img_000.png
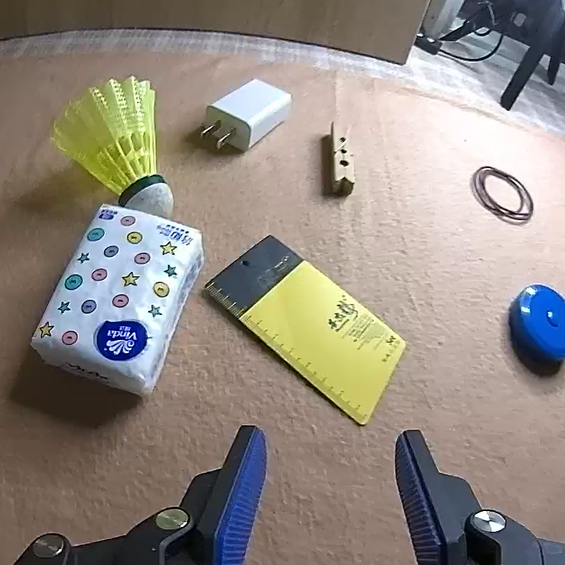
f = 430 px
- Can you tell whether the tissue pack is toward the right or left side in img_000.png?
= left
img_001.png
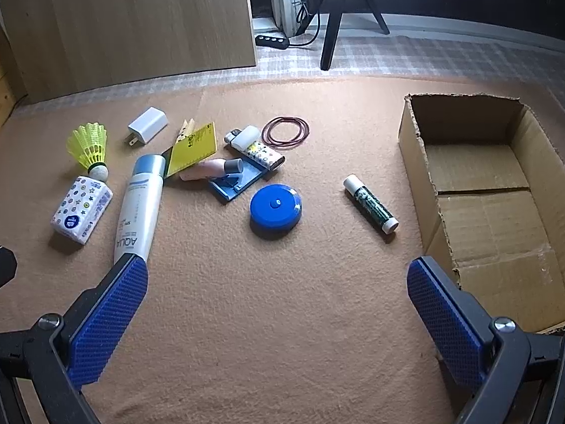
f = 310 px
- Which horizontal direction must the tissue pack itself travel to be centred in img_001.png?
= right
